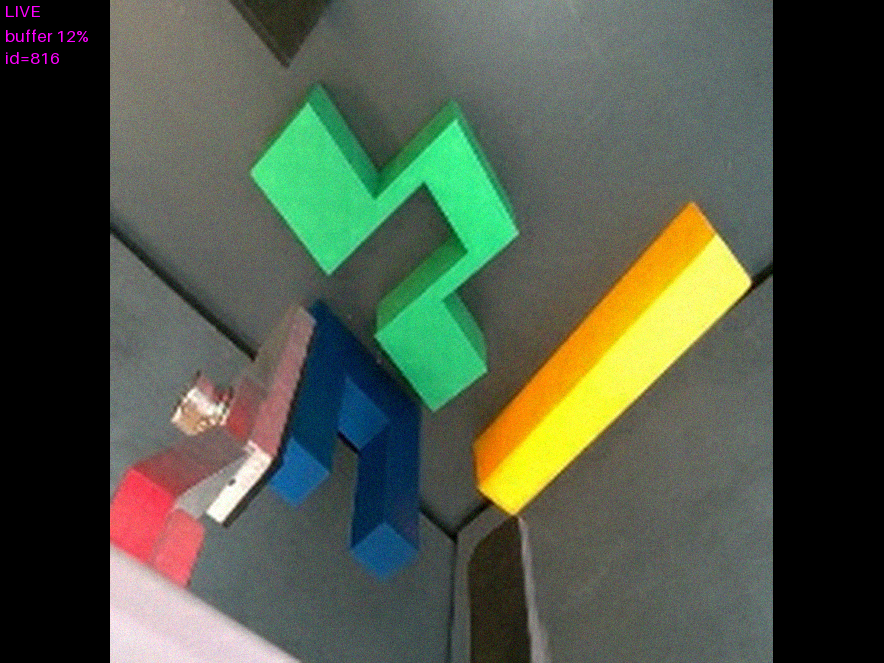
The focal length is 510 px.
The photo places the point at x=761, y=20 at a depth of 26.7 centimeters.
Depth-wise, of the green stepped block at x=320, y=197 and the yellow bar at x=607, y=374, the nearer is the green stepped block.
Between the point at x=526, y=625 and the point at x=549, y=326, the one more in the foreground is the point at x=526, y=625.
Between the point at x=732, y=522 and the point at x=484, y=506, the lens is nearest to the point at x=732, y=522.
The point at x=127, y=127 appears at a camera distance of 28.7 centimeters.
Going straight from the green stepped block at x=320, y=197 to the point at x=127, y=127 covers 11.9 centimeters.
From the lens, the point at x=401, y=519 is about 29.8 centimeters away.
